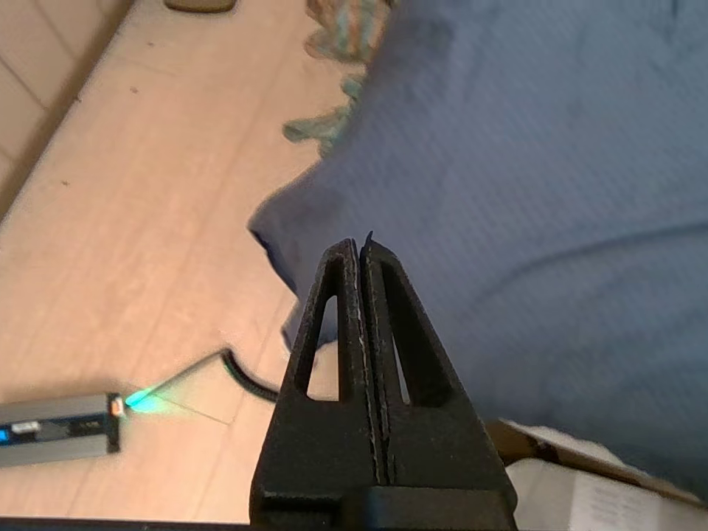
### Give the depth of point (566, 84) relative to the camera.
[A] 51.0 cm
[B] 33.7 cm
B

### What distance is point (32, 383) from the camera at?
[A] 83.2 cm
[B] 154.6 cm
A

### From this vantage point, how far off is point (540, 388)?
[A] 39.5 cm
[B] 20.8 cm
A

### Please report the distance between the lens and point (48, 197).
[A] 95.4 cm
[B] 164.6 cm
A

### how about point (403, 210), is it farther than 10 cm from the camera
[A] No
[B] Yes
B

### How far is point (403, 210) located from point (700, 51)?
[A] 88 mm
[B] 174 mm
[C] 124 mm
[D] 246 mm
D

